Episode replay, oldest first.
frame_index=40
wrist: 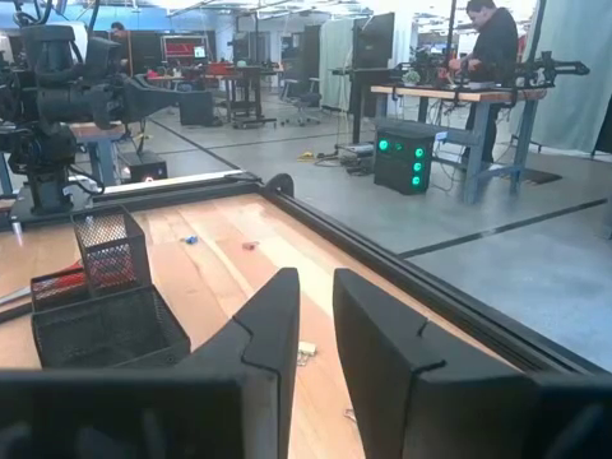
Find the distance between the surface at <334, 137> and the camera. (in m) 5.19
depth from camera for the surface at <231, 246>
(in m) 0.58
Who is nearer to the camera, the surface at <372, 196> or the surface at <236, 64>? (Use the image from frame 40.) surface at <372, 196>
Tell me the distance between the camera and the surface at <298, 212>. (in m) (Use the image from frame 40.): 0.69
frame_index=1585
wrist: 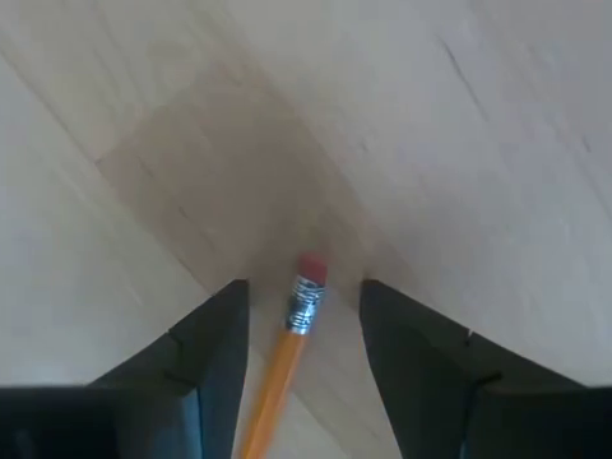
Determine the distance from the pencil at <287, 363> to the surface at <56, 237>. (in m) 0.07
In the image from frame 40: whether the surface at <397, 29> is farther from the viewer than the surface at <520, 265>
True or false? true
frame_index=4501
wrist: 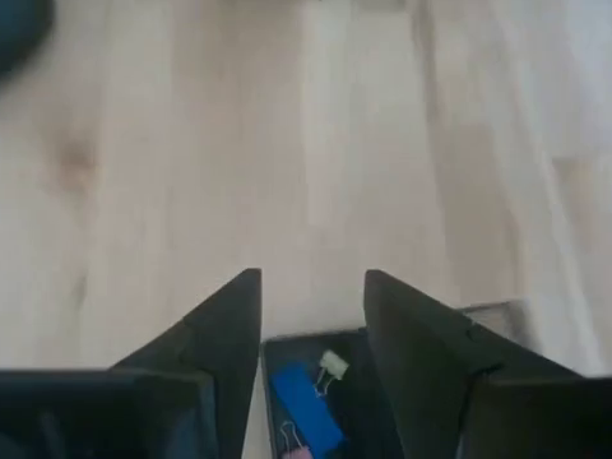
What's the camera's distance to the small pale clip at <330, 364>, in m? 0.24
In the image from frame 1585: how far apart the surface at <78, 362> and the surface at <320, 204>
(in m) 0.08
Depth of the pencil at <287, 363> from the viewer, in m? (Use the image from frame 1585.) 0.11
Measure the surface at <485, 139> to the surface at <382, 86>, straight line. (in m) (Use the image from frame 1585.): 0.03
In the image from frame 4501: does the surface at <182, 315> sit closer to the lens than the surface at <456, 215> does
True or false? true
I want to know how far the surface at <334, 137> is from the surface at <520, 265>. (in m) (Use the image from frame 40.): 3.18
